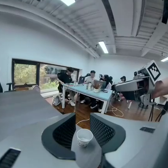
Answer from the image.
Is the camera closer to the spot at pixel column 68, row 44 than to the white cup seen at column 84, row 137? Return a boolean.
false

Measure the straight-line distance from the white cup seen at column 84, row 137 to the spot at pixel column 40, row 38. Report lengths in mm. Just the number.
2545

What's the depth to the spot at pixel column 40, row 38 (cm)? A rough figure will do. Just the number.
138

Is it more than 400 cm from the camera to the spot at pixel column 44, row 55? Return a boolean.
false

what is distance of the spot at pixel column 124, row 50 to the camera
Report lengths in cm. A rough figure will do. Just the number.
311

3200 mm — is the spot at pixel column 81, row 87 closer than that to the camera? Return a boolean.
true

